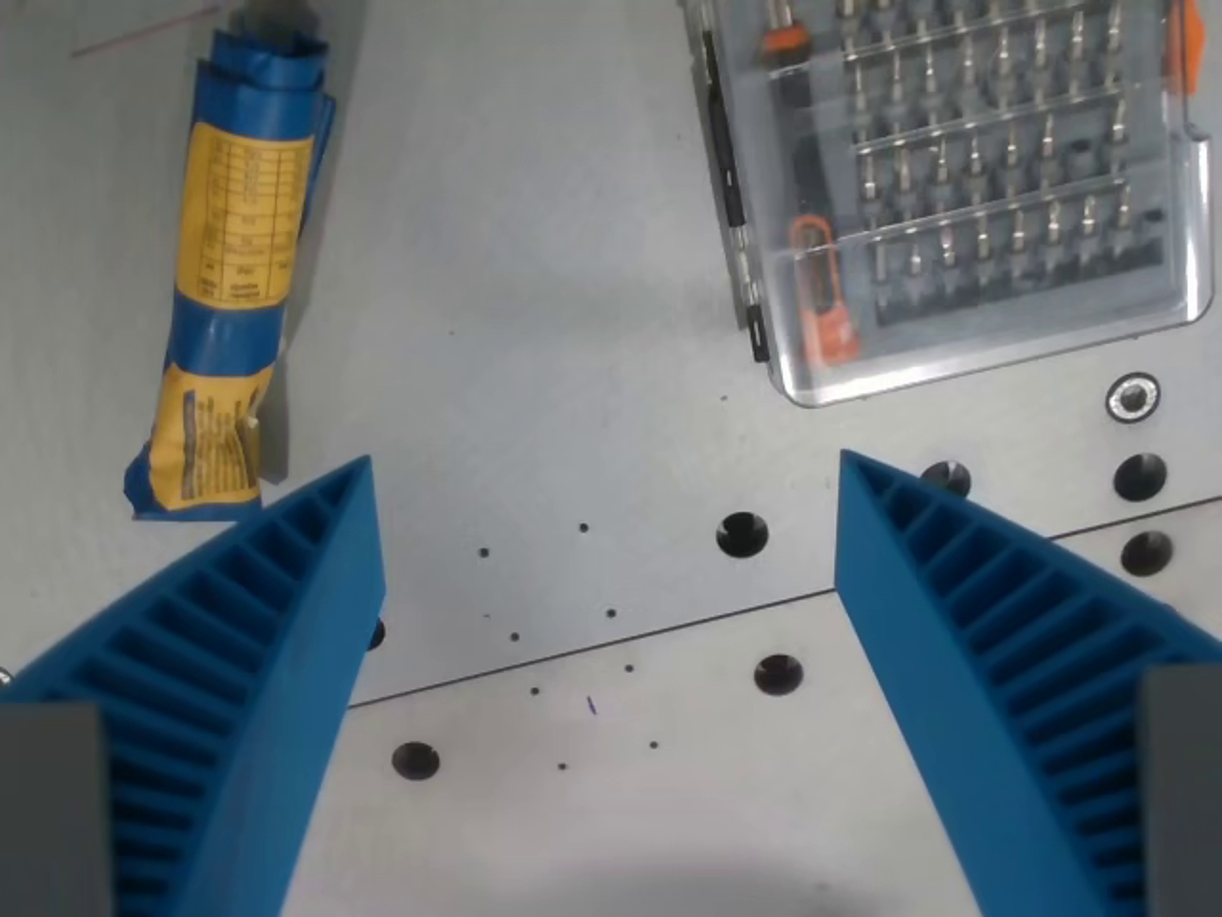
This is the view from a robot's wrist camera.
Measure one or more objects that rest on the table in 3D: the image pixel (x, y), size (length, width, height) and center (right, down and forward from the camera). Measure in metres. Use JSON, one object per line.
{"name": "blue yellow rolled packet", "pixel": [262, 113], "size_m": [0.148, 0.038, 0.036], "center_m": [-0.112, -0.051, 0.346]}

